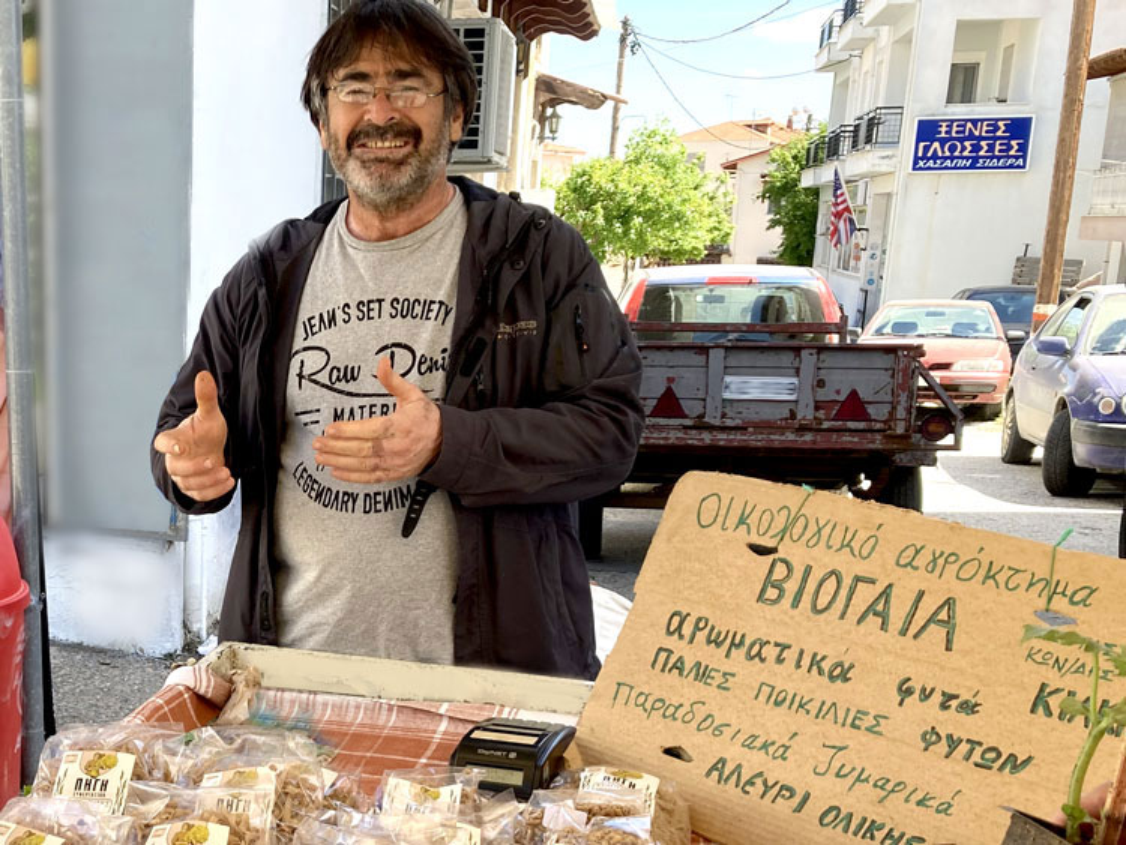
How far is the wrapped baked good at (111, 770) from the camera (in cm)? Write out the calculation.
Edges: (37, 770), (169, 770)
Real span ≈ 15.0 cm
Apparent span = 169 - 37 = 132 px
Focal length ≈ 1050 px
Distance = focal length × real span / apparent span = 1050 × 15.0 / 132 = 119.3 cm
